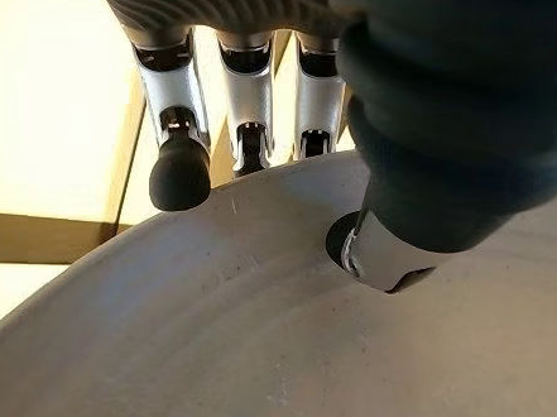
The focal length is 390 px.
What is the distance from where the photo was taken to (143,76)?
0.12 meters

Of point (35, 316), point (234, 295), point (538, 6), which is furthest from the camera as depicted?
point (234, 295)

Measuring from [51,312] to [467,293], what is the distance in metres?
0.12

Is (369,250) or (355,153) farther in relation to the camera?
(355,153)

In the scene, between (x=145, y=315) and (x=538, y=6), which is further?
(x=145, y=315)

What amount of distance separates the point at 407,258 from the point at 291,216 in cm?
4.6

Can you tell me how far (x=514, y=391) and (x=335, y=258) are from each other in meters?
0.07

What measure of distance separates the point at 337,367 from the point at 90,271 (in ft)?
0.25

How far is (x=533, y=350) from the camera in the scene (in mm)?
127

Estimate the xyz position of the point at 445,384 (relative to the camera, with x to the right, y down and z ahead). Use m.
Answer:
(0.052, 0.055, 0.122)

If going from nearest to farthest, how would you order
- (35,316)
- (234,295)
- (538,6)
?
(538,6) → (35,316) → (234,295)

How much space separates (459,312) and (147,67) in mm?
126

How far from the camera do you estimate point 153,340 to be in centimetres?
10.3

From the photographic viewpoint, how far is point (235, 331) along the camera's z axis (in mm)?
116

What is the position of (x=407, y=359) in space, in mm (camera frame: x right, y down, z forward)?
(41, 49, 125)

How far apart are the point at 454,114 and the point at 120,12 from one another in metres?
0.08

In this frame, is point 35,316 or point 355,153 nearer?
point 35,316

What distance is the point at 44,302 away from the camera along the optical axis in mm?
87

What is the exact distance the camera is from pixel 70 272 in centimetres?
9.1

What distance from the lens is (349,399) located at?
0.12 meters

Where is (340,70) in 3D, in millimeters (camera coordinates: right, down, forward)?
(10, -21, 63)

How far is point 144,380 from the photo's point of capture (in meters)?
0.10

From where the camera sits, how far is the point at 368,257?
0.302 feet
